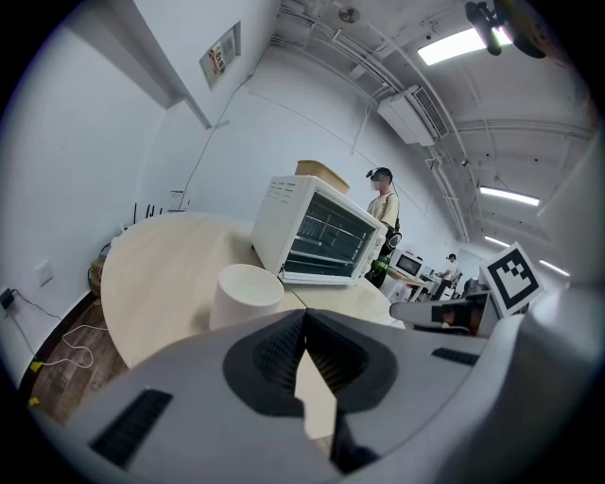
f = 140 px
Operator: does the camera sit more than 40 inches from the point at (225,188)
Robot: yes
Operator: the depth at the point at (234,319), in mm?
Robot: about 132 millimeters
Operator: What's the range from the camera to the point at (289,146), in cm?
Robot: about 154.8 centimeters
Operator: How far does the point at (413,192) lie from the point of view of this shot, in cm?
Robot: about 242.9 centimeters
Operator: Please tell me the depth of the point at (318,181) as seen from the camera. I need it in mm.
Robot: about 294 millimeters
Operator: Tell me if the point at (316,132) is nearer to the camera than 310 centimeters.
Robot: yes
